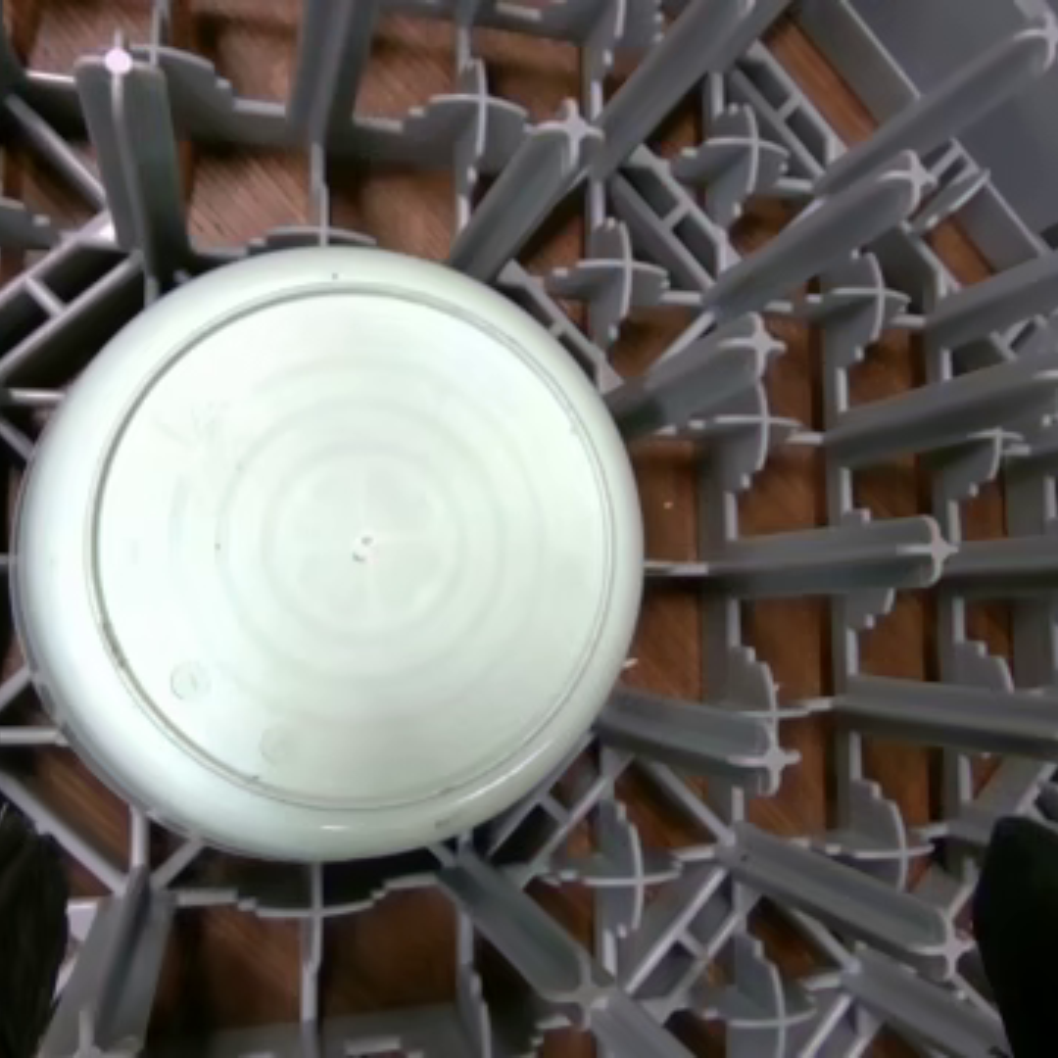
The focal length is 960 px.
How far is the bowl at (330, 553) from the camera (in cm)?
14.8
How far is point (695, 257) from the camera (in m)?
0.262
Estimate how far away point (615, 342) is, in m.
0.259
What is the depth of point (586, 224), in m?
0.254
